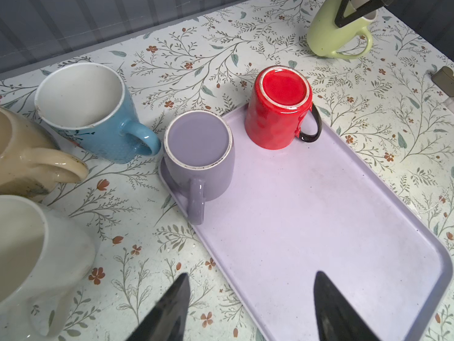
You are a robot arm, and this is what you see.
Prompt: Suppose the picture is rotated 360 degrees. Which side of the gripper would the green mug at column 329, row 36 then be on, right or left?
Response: right

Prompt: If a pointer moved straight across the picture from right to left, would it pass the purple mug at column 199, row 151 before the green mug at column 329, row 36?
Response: no

